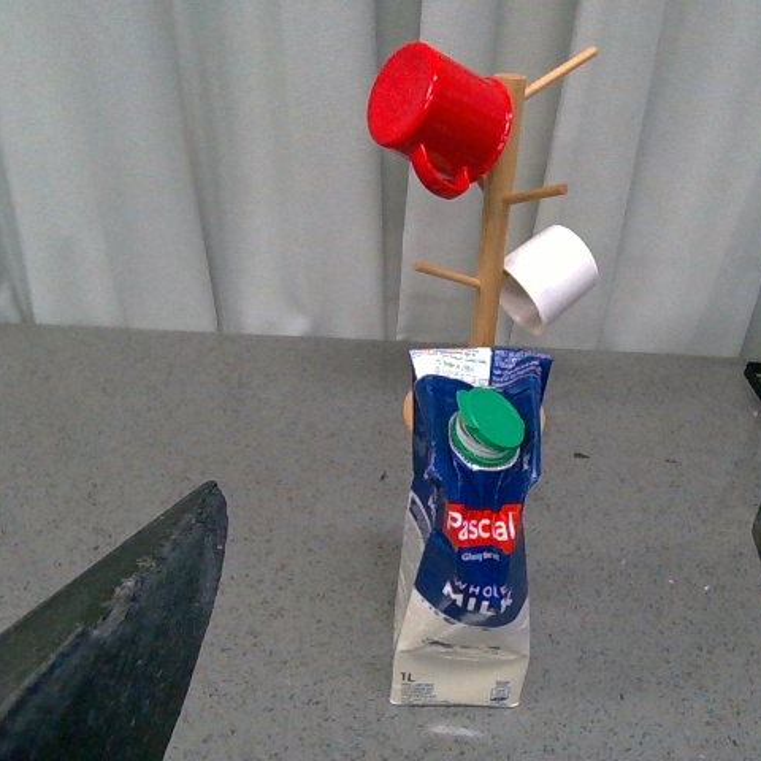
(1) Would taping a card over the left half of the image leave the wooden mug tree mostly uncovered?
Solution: yes
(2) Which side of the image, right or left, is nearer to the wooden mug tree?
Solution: right
